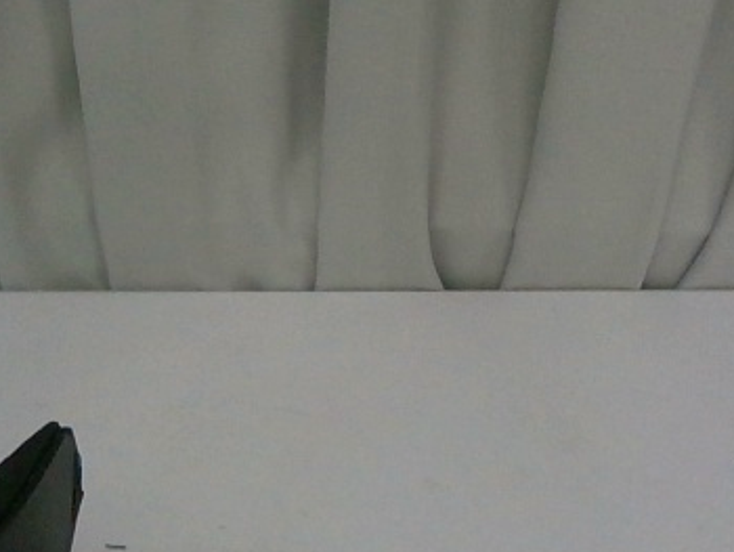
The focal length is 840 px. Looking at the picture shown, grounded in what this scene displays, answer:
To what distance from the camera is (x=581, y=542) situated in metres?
0.42

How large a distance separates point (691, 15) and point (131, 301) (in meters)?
0.39

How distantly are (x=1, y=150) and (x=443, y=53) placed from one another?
276mm

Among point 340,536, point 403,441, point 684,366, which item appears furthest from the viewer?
point 684,366

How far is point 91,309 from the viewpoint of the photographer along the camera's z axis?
1.838 feet

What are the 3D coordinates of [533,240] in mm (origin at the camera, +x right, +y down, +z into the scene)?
(109, -24, 560)

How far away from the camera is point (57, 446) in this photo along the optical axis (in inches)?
3.73

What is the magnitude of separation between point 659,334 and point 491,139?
175 millimetres

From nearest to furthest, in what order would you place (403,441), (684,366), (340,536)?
(340,536) → (403,441) → (684,366)

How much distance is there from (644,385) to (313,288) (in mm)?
224

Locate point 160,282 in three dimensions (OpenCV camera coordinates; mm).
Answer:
(-145, 4, 577)

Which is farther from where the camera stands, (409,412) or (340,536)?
(409,412)

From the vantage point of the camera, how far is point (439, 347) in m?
0.54

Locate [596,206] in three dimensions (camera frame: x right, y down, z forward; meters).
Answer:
(0.144, -0.044, 0.537)

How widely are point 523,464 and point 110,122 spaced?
0.31 metres

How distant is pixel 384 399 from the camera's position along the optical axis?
50.0 cm

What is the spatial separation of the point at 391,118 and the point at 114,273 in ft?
0.74

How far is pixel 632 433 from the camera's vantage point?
485mm

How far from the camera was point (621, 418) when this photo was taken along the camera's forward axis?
495 millimetres

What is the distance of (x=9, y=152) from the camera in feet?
1.66

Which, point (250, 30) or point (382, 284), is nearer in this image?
point (250, 30)

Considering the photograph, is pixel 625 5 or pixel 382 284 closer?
pixel 625 5

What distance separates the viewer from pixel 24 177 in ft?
1.71
